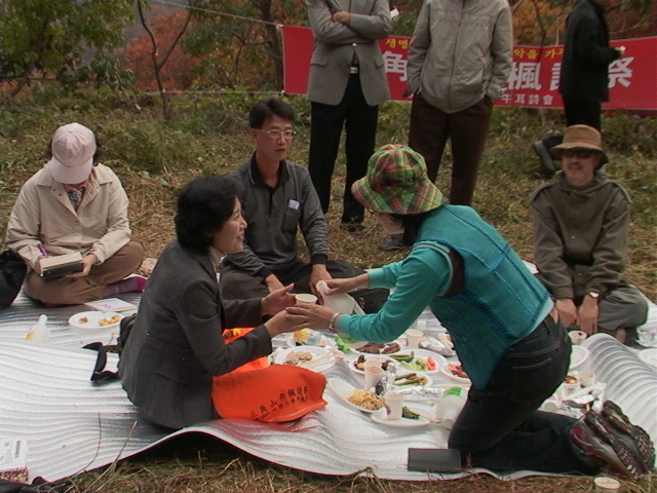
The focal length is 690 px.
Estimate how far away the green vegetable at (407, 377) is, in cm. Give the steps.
Opposite edges: (395, 377), (416, 376)
Real size: about 9.4 cm
Apparent size = sqrt((416 - 395)^2 + (377 - 376)^2) = 21 px
Depth = focal length * real size / apparent size = 690 * 9.4 / 21 = 308.9 cm
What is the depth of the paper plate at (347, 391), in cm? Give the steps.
Opposite edges: (326, 385), (376, 409)
Real size: about 23.5 cm
Apparent size = sqrt((376 - 326)^2 + (409 - 385)^2) = 55 px
Depth = focal length * real size / apparent size = 690 * 23.5 / 55 = 294.8 cm
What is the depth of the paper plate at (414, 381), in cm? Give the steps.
Opposite edges: (391, 383), (431, 380)
Real size: about 17.9 cm
Apparent size = sqrt((431 - 391)^2 + (383 - 380)^2) = 40 px
Depth = focal length * real size / apparent size = 690 * 17.9 / 40 = 308.8 cm
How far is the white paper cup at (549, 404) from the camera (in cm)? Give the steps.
Opposite edges: (540, 407), (561, 407)
Real size: about 8.4 cm
Apparent size = 561 - 540 = 21 px
Depth = focal length * real size / apparent size = 690 * 8.4 / 21 = 276.0 cm
